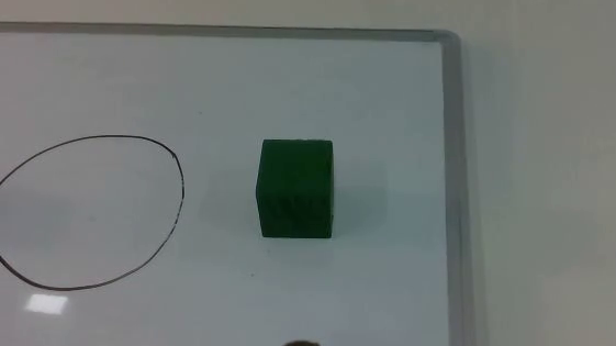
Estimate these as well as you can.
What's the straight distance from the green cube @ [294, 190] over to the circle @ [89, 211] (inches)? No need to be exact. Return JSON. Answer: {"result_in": 7}
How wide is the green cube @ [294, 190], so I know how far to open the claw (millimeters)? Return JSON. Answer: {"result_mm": 50}
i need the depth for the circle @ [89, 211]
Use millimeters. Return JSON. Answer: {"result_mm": 497}
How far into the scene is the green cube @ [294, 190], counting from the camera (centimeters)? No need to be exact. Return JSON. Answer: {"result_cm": 43}
